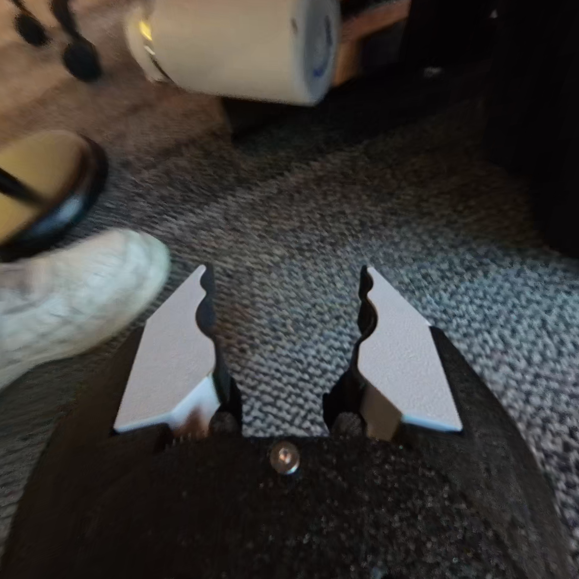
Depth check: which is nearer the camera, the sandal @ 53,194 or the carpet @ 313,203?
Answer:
The carpet.
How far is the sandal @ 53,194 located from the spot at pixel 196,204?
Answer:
18.8cm.
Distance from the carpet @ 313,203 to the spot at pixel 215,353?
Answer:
21.1cm.
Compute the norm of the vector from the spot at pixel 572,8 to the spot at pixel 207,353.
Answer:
22.8cm.
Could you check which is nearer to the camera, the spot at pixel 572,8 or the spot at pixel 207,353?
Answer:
The spot at pixel 207,353.
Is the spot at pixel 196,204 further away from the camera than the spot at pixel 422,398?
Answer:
Yes.
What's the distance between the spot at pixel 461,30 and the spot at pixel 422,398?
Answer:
40.3cm.
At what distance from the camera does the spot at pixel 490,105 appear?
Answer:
20.4cm.
